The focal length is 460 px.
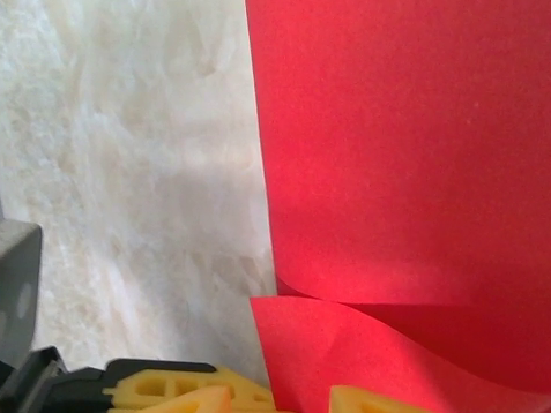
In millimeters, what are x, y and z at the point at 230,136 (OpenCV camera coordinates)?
(-15, -23, 151)

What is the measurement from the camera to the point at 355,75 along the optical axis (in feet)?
0.36

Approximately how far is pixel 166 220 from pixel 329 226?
9.6 centimetres

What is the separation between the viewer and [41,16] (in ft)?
0.91

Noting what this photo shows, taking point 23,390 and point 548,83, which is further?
point 23,390

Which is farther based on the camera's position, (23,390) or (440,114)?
(23,390)

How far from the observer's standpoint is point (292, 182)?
131mm

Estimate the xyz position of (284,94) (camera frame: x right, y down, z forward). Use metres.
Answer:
(0.003, -0.031, 0.128)

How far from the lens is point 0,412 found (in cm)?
13.7

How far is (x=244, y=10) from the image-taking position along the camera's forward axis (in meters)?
0.14

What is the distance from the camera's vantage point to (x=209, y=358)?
18.9 cm

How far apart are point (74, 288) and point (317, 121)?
0.920 ft

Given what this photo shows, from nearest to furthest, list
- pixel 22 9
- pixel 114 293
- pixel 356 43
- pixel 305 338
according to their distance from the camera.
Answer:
pixel 356 43 < pixel 305 338 < pixel 114 293 < pixel 22 9

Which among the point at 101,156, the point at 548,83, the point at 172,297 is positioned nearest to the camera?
the point at 548,83

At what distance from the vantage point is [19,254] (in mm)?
112

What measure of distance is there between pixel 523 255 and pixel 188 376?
11.5 centimetres

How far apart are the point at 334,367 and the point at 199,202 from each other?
80mm

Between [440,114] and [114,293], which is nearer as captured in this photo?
[440,114]

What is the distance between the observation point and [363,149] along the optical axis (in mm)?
111

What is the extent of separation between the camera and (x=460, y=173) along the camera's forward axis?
9.3 centimetres

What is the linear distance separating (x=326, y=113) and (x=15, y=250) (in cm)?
8.4

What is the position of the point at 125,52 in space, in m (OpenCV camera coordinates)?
(-0.064, -0.066, 0.199)
